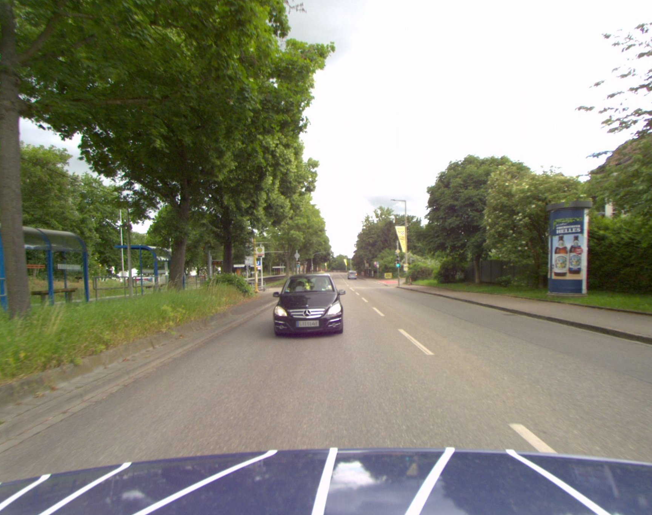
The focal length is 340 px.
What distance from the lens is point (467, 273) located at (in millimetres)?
33206

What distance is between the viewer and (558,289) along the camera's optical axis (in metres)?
14.2

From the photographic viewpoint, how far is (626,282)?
1462 cm

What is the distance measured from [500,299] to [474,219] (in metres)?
7.79

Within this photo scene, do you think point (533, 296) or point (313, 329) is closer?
point (313, 329)

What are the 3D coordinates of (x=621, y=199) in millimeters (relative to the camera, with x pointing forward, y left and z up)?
(9277, -8057, 1551)

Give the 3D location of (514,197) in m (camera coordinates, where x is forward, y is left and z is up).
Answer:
(17.38, -9.56, 3.01)

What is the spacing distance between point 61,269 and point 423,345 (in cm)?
1115

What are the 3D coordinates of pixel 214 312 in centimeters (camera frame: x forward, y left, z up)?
(1103, 356, -177)

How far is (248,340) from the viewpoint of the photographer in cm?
896

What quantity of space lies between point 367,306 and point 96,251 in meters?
32.2

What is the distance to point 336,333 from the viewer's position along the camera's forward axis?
8298 millimetres

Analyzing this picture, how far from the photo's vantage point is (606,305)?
11.8 m

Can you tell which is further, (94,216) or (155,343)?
(94,216)

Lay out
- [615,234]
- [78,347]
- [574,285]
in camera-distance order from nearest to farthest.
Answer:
1. [78,347]
2. [574,285]
3. [615,234]

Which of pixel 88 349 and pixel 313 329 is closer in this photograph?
pixel 88 349

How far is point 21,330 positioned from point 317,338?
5.73 meters

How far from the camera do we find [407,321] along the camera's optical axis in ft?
38.3

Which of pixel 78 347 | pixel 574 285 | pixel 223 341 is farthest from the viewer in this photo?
pixel 574 285

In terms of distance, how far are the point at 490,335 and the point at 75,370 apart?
8.91 metres

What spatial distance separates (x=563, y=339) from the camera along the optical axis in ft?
27.4

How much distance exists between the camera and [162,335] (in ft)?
25.3

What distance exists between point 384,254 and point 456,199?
166 feet
